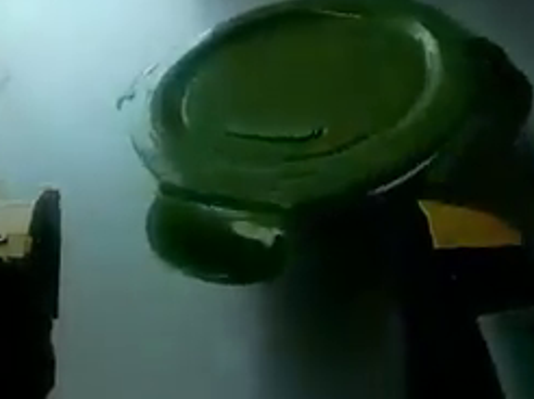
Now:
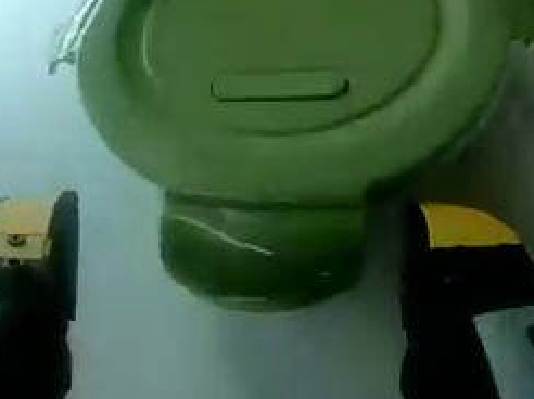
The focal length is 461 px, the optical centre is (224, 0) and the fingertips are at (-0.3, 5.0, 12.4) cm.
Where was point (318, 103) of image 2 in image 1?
[295, 142]
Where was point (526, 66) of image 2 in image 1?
out of view
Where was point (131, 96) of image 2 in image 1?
[167, 133]
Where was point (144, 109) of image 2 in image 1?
[169, 138]
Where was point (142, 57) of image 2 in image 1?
[181, 107]
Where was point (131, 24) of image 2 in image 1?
[178, 83]
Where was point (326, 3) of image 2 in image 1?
[329, 73]
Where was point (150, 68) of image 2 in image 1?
[185, 115]
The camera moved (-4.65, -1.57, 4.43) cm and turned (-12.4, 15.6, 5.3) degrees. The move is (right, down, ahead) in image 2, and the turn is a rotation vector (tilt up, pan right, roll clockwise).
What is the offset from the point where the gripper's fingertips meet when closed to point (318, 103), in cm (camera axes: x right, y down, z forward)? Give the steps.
Match in image 1: (295, 142)
Lens distortion: small
With the camera's turn undone = (295, 142) rotated by (12.4, -15.6, -5.3) degrees = (176, 36)
Parallax in x = 176 − 318 = -142 px
Pixels from centre = 176 − 224 = -48 px
Depth = (focal length × move right − pixels from centre × move ahead) / parallax = (461 × (-4.65) − (-48) × 4.43) / (-142) = (-2143.65 − (-212.64)) / (-142) = -1931.01 / (-142) = 13.6 cm
Right of the camera = (x − centre x) × depth / focal length = (318 − 224) × 13.6 / 461 = 2.8 cm
Down from the camera = (y − centre y) × depth / focal length = (103 − 0) × 13.6 / 461 = 3.0 cm
From the fingertips = (right, down, depth) − fingertips = (2.8, 3.0, 13.6) − (-0.3, 5.0, 12.4) = (3.1, -2.0, 1.2) cm
Between the fingers? no
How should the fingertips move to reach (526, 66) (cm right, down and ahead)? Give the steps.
Match in image 1: out of view, so can't triangulate
Depth ≈ 20.2 cm
Right of the camera ≈ 15.8 cm
Down from the camera ≈ 3.5 cm
From the fingertips = (right, down, depth) − fingertips = (15.8, 3.5, 20.2) − (-0.3, 5.0, 12.4) = (16.1, -1.5, 7.8) cm
Between the fingers? no
